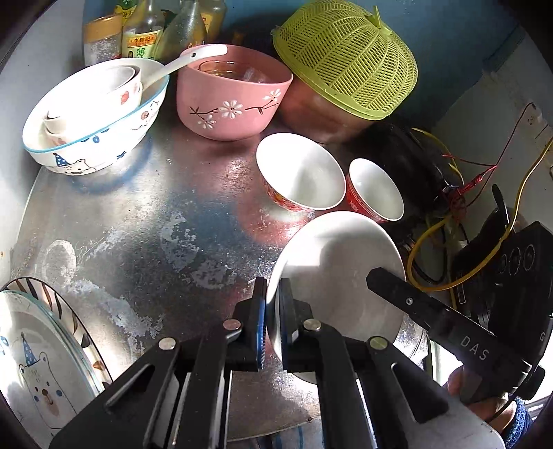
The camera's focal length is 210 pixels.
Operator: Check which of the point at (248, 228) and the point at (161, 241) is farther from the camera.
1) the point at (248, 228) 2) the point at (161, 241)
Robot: 1) the point at (248, 228)
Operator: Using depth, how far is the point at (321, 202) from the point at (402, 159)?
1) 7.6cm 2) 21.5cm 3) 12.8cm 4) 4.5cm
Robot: 2) 21.5cm
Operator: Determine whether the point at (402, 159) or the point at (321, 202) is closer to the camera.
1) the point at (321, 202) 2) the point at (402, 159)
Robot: 1) the point at (321, 202)
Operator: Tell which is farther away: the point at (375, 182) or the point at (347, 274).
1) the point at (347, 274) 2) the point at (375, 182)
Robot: 2) the point at (375, 182)
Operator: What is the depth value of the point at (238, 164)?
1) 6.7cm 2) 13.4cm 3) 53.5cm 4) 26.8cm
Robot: 4) 26.8cm
